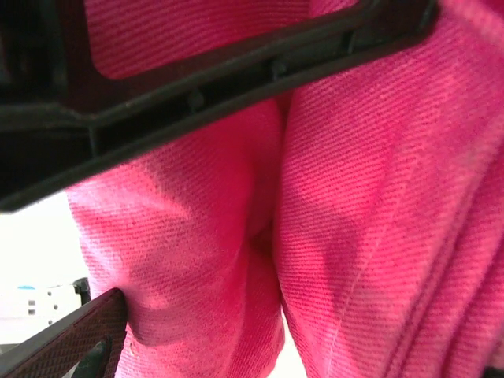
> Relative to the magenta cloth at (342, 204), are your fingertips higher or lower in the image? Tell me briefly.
The fingertips are lower in the image.
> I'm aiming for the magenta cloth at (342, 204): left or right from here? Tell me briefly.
With respect to the fingers, the magenta cloth at (342, 204) is located on the right.
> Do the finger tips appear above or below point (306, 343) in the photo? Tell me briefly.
In the photo, the finger tips are above point (306, 343).
